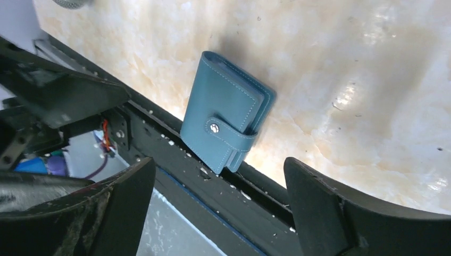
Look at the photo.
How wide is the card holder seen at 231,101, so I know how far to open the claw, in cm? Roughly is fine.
~8 centimetres
